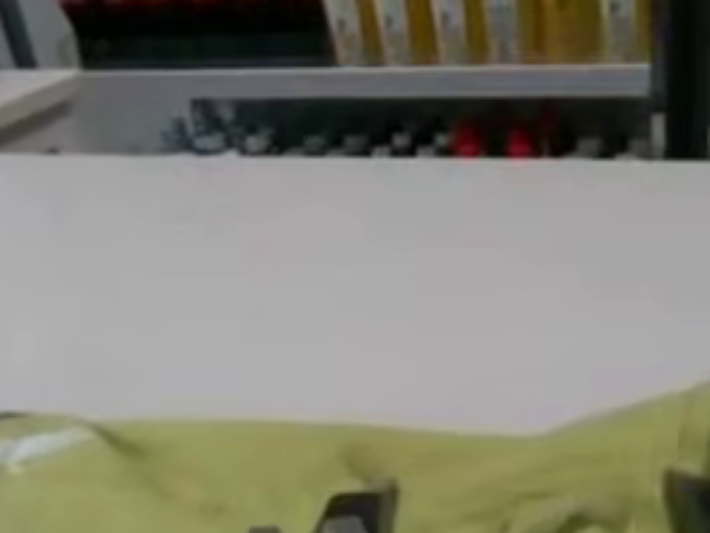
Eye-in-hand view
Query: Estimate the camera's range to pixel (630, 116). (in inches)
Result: Looks like 50.1 in.
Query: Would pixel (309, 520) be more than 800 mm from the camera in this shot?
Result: no
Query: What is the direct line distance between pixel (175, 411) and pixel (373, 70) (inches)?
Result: Close to 32.6 in.
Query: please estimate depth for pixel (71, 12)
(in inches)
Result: Close to 54.2 in.
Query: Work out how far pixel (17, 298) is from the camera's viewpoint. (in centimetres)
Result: It's 54.8 cm away.
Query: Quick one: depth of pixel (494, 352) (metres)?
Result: 0.404 m from the camera.
